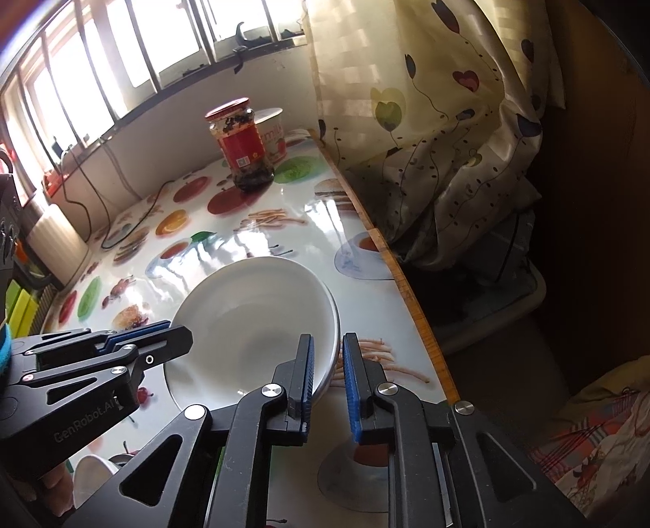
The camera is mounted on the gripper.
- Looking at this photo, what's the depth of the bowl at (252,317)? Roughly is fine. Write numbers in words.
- sixteen centimetres
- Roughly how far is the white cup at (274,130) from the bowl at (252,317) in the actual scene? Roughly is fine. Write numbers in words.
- thirty-three centimetres
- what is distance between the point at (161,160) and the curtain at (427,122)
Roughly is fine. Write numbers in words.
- fifty-eight centimetres
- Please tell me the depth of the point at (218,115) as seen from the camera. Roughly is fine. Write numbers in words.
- twenty-five centimetres
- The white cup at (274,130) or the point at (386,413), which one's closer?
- the point at (386,413)
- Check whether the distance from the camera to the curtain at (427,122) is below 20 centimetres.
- no
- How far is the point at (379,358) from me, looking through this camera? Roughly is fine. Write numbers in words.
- sixteen centimetres
